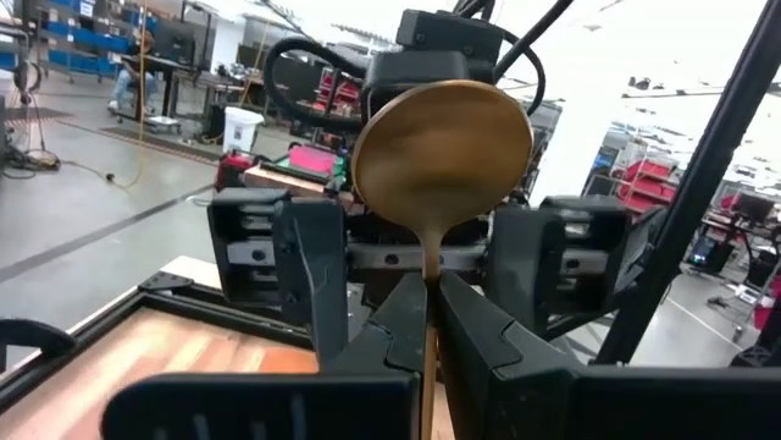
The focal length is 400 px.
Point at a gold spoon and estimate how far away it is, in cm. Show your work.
Location: (442, 165)
Opposite edges: (391, 221), (492, 86)
Size in the image = √((492 - 391)² + (221 - 86)²) = 169 px
Real size ≈ 3.7 cm
Depth = focal length × real size / size in the image = 400 × 3.7 / 169 = 8.8 cm
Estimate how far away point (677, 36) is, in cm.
426.0
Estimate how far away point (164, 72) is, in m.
4.83
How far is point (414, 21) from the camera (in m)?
0.21
